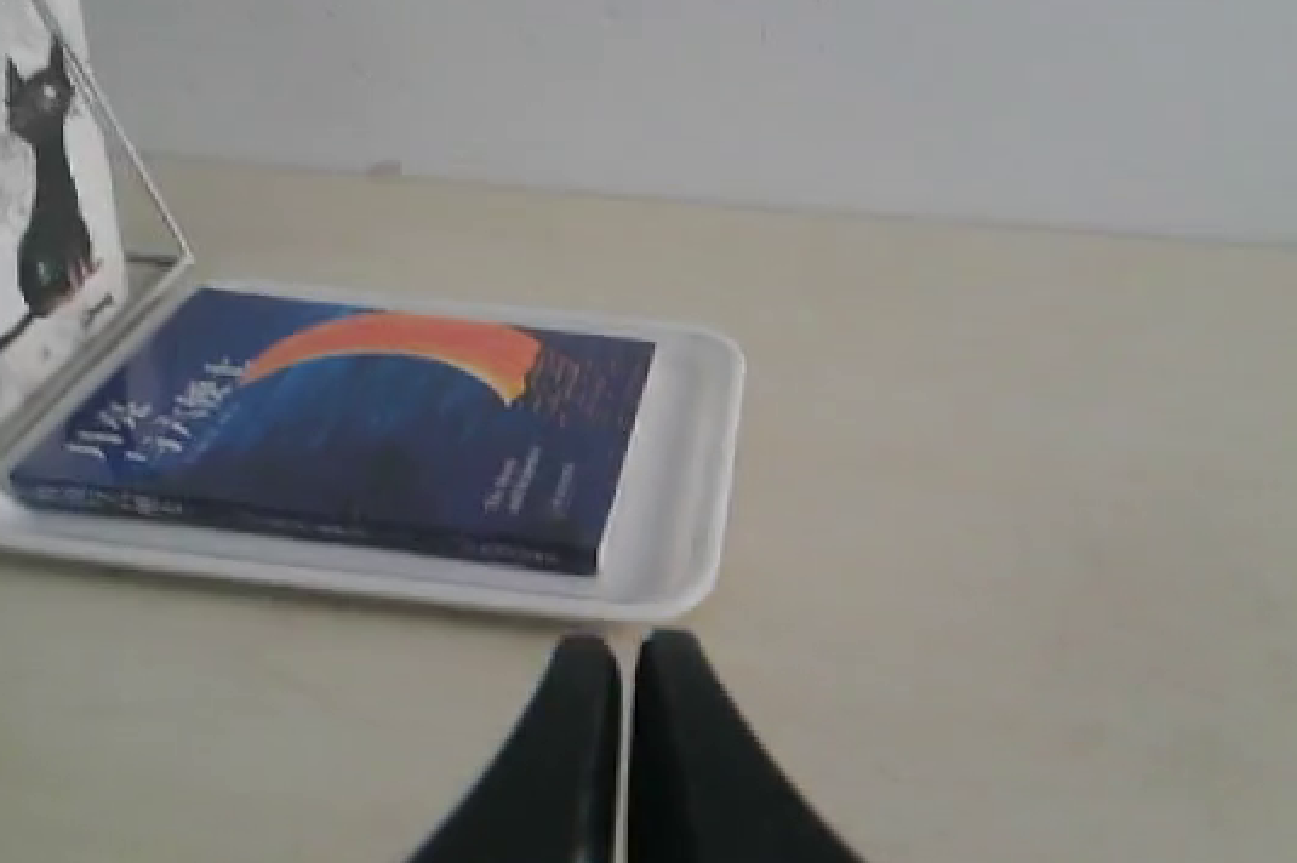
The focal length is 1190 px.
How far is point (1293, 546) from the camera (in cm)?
43.3
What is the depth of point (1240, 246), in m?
0.656
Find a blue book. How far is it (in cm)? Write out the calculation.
Location: (311, 420)
Endpoints: (94, 394), (623, 458)
Size in pixels = √((623 - 94)² + (458 - 394)²) = 533 px
True size ≈ 21.1 cm
Depth = focal length · true size / size in pixels = 1190 · 21.1 / 533 = 47.1 cm
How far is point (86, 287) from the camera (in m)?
0.522
